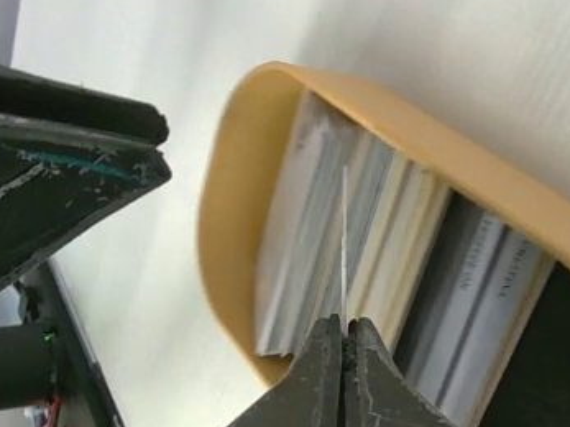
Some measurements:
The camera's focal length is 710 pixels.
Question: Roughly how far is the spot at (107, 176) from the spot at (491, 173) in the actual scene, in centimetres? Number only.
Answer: 11.4

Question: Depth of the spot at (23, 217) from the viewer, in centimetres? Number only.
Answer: 22.0

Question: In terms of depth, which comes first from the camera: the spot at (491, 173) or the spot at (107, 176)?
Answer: spot at (491, 173)

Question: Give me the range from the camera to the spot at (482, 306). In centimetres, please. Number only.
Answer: 19.8

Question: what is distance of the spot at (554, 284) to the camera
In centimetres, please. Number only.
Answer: 18.3

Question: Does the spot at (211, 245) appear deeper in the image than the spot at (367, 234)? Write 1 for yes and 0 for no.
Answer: 1

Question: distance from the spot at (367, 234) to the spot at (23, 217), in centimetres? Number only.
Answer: 10.3

